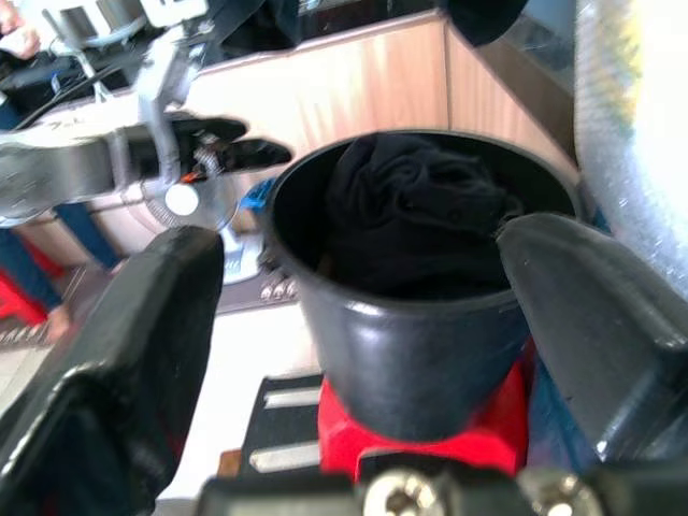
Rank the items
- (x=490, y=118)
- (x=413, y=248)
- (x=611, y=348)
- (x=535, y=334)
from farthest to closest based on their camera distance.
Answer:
(x=490, y=118) > (x=413, y=248) > (x=535, y=334) > (x=611, y=348)

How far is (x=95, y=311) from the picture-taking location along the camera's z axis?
0.06m

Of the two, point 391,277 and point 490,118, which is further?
point 490,118

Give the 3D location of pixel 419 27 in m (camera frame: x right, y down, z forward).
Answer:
(0.206, -0.583, 1.102)

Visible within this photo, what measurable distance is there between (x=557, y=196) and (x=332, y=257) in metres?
0.23

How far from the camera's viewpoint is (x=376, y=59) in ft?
3.81

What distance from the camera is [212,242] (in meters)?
0.09

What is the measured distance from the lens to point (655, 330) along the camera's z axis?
58mm

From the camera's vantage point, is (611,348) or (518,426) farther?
(518,426)

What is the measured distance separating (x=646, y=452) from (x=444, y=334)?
0.841 ft

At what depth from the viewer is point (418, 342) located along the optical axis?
326mm

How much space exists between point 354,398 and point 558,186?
29.3 cm

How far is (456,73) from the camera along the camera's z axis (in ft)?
3.55

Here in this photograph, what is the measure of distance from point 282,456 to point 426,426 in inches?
19.12

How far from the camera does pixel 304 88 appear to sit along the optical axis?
122.7 cm

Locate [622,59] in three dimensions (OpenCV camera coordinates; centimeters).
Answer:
(15.8, -10.8, 23.8)

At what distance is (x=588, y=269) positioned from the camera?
0.234 feet

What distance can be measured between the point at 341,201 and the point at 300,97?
887 mm

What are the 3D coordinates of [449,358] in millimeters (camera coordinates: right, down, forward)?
(88, 84, 344)

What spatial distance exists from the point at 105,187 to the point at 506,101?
2.298ft

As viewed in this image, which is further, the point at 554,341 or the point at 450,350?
the point at 450,350

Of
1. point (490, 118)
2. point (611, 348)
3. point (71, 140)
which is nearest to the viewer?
point (611, 348)

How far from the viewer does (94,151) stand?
31.6cm
